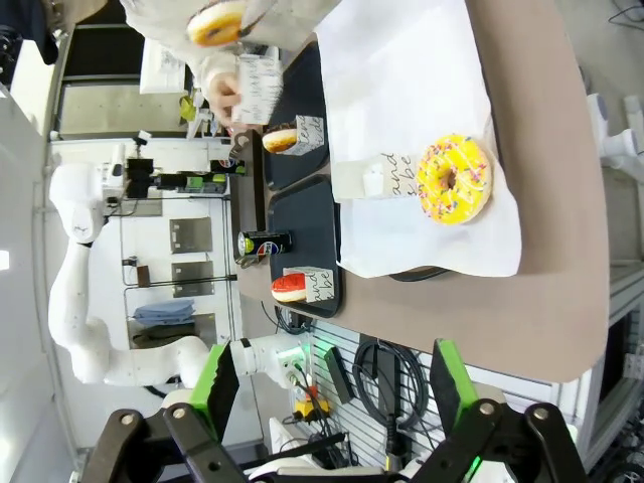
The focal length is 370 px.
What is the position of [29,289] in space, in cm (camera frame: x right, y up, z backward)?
(-291.4, -36.9, -291.1)

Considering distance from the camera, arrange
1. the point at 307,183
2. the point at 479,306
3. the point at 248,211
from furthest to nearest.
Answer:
1. the point at 248,211
2. the point at 307,183
3. the point at 479,306

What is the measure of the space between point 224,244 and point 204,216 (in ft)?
1.25

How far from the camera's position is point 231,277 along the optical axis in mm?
4040

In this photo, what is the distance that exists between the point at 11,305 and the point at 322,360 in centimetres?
323.2

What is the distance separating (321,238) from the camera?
0.61 meters

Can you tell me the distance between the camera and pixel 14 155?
2709mm

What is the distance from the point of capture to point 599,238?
0.760 feet

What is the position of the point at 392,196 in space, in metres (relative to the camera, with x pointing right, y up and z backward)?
(0.084, 0.062, -0.394)

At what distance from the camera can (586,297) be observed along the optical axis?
24.6 centimetres

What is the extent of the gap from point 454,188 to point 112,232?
159.51 inches

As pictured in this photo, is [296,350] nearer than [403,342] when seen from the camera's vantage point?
No

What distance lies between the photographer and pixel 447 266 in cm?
34.5

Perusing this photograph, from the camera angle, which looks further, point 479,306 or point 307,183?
point 307,183

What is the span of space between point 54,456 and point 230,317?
255.9 centimetres

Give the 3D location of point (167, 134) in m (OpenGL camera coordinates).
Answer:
(-1.781, 1.417, -3.991)

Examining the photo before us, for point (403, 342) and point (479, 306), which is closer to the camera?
point (479, 306)

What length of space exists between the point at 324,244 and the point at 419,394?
1.121 ft

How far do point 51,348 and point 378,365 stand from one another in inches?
156.72

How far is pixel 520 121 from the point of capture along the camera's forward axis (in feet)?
0.93

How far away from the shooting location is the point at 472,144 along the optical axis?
0.30 m

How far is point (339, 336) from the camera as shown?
0.89 meters

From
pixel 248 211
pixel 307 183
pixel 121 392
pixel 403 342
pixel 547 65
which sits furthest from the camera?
pixel 121 392
